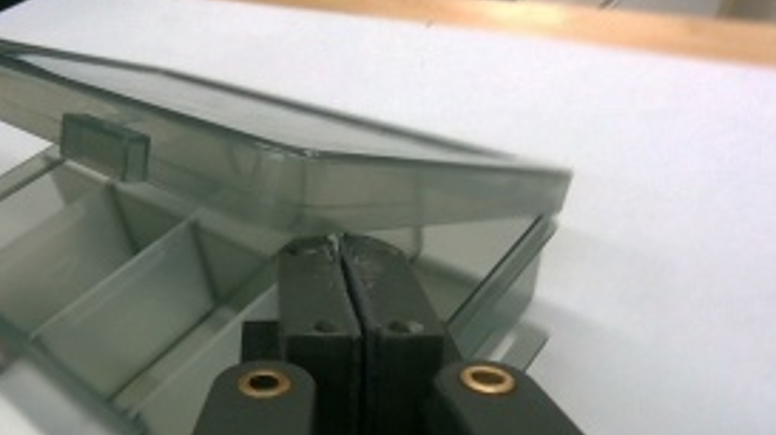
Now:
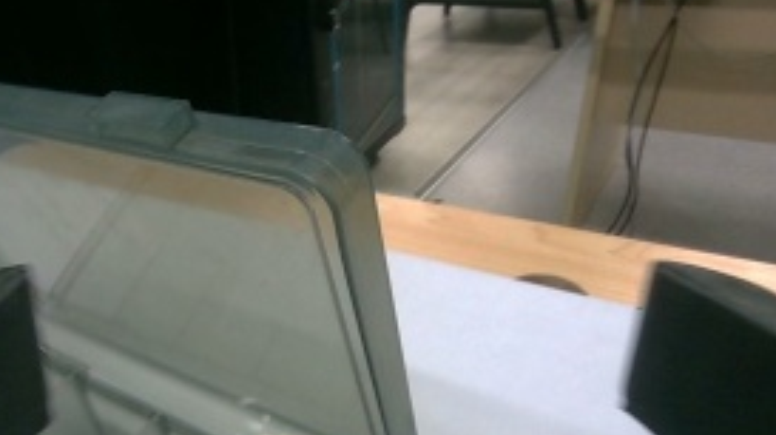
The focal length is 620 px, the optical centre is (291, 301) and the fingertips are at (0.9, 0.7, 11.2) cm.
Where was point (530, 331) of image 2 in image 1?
[683, 97]
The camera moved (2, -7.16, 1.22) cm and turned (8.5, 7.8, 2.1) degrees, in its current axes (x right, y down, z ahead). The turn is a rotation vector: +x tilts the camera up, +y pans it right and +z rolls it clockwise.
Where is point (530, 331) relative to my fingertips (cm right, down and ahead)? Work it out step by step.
In image 1: (683, 97)
Lens distortion: small
Without the rotation = (683, 97) rotated by (-8.5, -7.8, -2.1) degrees = (557, 194)
Disparity in y = 194 - 331 = -137 px
Pixels from centre = 194 - 301 = -107 px
Depth = (focal length * move down - pixels from centre * move ahead) / disparity = (620 * (-7.16) - (-107) * 1.22) / (-137) = (-4439.2 - (-130.54)) / (-137) = -4308.66 / (-137) = 31.5 cm
Right of the camera = (x - centre x) * depth / focal length = (530 - 291) * 31.5 / 620 = 12.1 cm
Down from the camera = (y - centre y) * depth / focal length = (331 - 301) * 31.5 / 620 = 1.5 cm
Offset = (right, down, depth) - fingertips = (12.1, 1.5, 31.5) - (0.9, 0.7, 11.2) = (11.2, 0.8, 20.3) cm
Between the fingers? no
